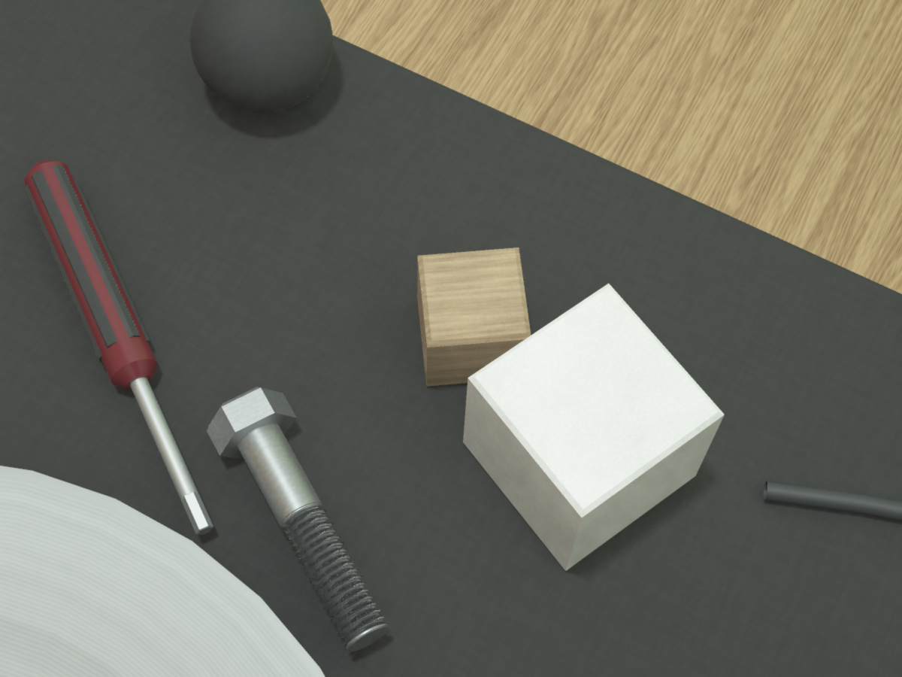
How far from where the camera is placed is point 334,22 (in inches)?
54.38

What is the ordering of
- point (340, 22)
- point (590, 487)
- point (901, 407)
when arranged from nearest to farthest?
point (590, 487) < point (901, 407) < point (340, 22)

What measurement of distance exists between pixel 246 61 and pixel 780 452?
175mm

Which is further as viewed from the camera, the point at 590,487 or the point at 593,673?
the point at 593,673

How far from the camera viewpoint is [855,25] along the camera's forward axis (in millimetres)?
1393

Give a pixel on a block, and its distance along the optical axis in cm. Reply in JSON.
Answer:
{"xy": [588, 425], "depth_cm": 35.1}

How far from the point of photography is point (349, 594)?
0.36m

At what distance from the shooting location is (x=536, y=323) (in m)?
0.41

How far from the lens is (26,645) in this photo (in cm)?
36.0

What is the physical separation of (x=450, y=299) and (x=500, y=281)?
0.01 meters

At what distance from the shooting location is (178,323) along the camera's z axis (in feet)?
1.34

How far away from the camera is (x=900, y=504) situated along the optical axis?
38.4 centimetres

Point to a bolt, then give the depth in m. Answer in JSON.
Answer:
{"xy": [298, 509], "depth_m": 0.369}

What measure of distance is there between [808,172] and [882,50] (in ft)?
0.51

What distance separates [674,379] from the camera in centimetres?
35.6

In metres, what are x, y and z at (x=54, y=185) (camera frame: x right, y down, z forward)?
(-0.107, -0.041, 0.410)

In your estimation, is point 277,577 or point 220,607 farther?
point 277,577

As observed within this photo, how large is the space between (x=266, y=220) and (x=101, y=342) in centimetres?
6.0

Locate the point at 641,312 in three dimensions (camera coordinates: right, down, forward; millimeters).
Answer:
(52, -7, 412)
